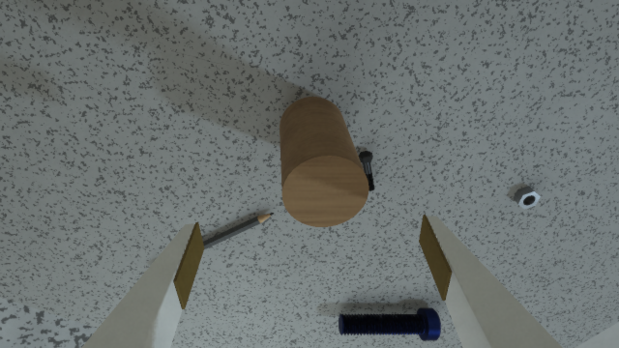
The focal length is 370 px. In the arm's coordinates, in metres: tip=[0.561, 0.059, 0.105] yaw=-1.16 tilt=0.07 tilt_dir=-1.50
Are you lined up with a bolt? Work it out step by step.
Bolt: pixel (368, 167)
Spot straight below the gripper: (308, 208)
Offset right in the picture ≈ 0.050 m
Offset up in the picture ≈ -0.023 m, after correcting for the viewing angle (in raw pixels, the point is above the landing spot)
Picture right, in the arm's axes = (cos(yaw), sin(yaw)) = (cos(-1.16), sin(-1.16)) = (0.399, -0.917)
Picture up, in the arm's axes = (-sin(yaw), cos(yaw)) = (0.917, 0.399)
Move = offset right · picture right + offset up · picture up = 0.050 · (0.399, -0.917) + (-0.023) · (0.917, 0.399) = (-0.001, -0.055) m
Goal = tip + move = (0.561, 0.059) + (-0.001, -0.055) = (0.560, 0.004) m
Length of the move = √((-0.001)² + (-0.055)²) = 0.055 m
Lined up (within 0.02 m)? 0.055 ≥ 0.02, so no
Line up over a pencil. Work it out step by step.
Pencil: pixel (235, 230)
Spot straight below the gripper: (308, 208)
Offset right in the picture ≈ -0.056 m
Offset up in the picture ≈ -0.076 m
Picture right, in the arm's axes = (cos(yaw), sin(yaw)) = (cos(-1.16), sin(-1.16)) = (0.399, -0.917)
Picture up, in the arm's axes = (-sin(yaw), cos(yaw)) = (0.917, 0.399)
Move = offset right · picture right + offset up · picture up = -0.056 · (0.399, -0.917) + (-0.076) · (0.917, 0.399) = (-0.092, 0.021) m
Goal = tip + move = (0.561, 0.059) + (-0.092, 0.021) = (0.469, 0.080) m
Length of the move = √((-0.092)² + 0.021²) = 0.094 m
Lined up before moving (within 0.02 m)? 0.094 ≥ 0.02, so no
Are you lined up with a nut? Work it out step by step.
Nut: pixel (526, 197)
Spot straight below the gripper: (308, 208)
Offset right in the picture ≈ 0.192 m
Offset up in the picture ≈ -0.068 m, after correcting for the viewing angle (in raw pixels, the point is above the landing spot)
Picture right, in the arm's axes = (cos(yaw), sin(yaw)) = (cos(-1.16), sin(-1.16)) = (0.399, -0.917)
Picture up, in the arm's axes = (-sin(yaw), cos(yaw)) = (0.917, 0.399)
Move = offset right · picture right + offset up · picture up = 0.192 · (0.399, -0.917) + (-0.068) · (0.917, 0.399) = (0.014, -0.203) m
Goal = tip + move = (0.561, 0.059) + (0.014, -0.203) = (0.575, -0.144) m
Length of the move = √(0.014² + (-0.203)²) = 0.203 m
Lined up (within 0.02 m)? 0.203 ≥ 0.02, so no
